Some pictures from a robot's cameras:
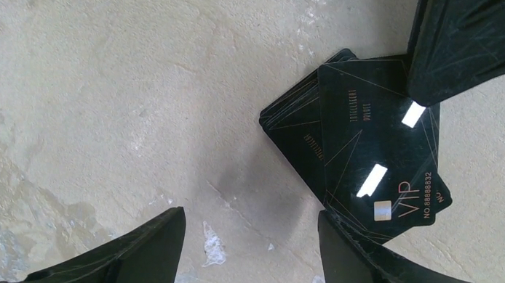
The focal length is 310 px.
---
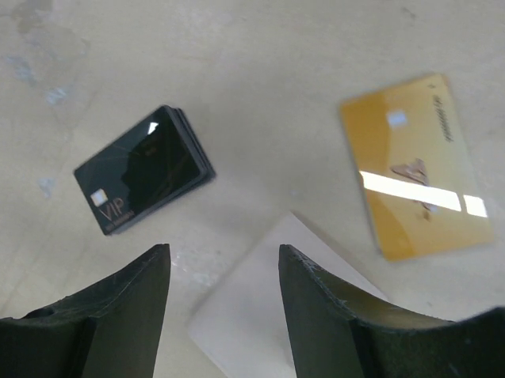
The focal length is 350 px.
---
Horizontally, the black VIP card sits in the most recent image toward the left.
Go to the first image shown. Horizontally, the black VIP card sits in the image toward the right.
